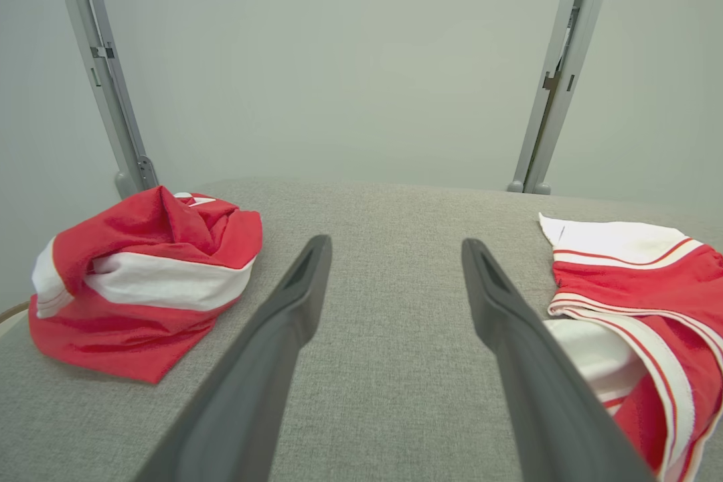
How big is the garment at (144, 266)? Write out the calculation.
Physical span ≈ 12.2 cm
Opposite edges: (117, 375), (165, 188)
Span in the image = √((165 - 117)² + (375 - 188)²) = 193 px
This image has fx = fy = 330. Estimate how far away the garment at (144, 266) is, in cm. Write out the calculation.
Depth = focal length · physical span / span in the image = 330 · 12.2 / 193 = 20.9 cm
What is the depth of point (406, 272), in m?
0.293
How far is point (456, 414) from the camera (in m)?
0.194
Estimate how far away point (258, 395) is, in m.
0.061
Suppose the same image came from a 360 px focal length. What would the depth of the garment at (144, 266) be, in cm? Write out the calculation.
Depth = focal length · physical span / span in the image = 360 · 12.2 / 193 = 22.8 cm
